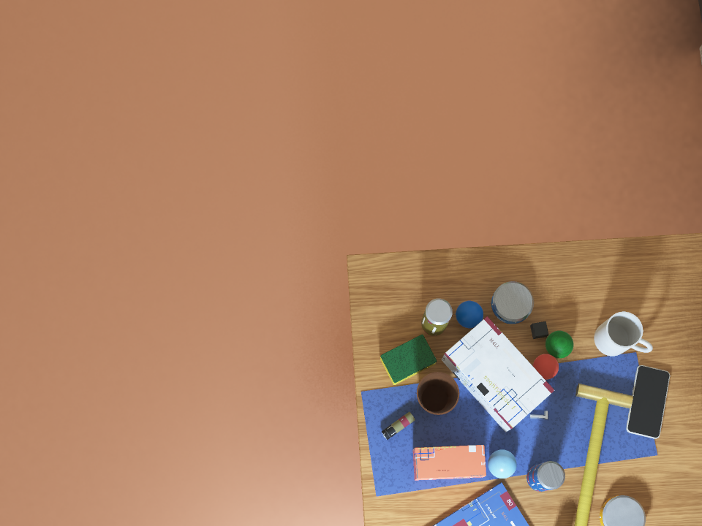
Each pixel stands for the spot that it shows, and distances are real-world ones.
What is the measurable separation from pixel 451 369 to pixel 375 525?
347mm

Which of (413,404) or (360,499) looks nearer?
(413,404)

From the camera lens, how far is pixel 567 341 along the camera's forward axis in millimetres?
2166

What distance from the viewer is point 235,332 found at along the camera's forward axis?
308.0 centimetres

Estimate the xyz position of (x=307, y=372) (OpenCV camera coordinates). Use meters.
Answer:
(-0.124, 0.313, 3.052)

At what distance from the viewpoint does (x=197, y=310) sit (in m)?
3.095

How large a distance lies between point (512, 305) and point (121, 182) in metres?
1.450

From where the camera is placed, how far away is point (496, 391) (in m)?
2.099

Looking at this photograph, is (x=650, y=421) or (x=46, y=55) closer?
(x=650, y=421)

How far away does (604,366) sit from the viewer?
7.239 ft

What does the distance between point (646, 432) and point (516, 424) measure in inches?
11.38

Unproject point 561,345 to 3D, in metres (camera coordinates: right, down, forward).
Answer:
(0.424, 0.167, 2.162)

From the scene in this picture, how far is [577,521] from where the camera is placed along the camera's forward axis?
211.2 centimetres

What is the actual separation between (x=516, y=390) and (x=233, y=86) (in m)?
1.557

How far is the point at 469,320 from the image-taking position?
217.9 centimetres

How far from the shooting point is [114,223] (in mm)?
3156

